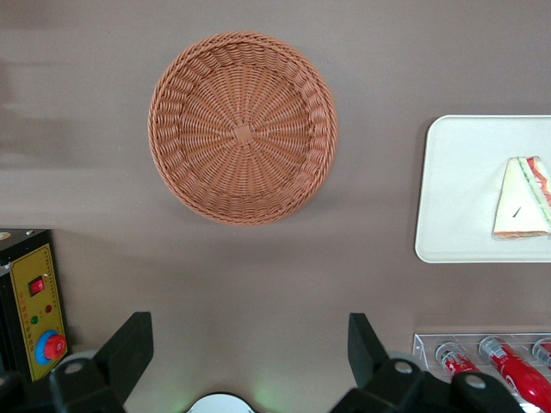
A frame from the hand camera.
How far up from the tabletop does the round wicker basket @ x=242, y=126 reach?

6.0 cm

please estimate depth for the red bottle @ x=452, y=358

64.1 cm

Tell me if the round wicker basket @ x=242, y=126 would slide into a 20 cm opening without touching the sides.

no

